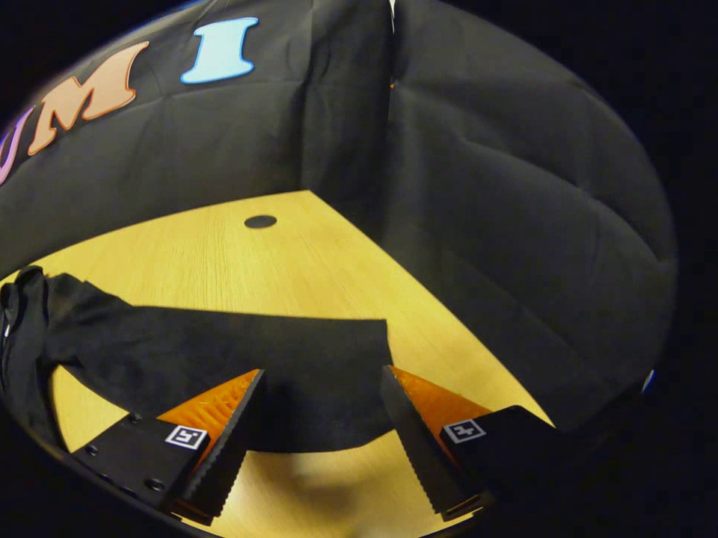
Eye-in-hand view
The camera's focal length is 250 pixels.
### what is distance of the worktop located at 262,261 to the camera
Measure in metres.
Approximately 0.277 m.

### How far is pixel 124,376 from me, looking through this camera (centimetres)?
Maybe 10.8 cm.

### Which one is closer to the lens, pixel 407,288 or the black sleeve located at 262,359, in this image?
The black sleeve located at 262,359 is closer to the camera.

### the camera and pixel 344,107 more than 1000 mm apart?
no

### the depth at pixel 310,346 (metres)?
Close to 0.187 m.

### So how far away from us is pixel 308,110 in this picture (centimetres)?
The camera is 50.1 cm from pixel 308,110.

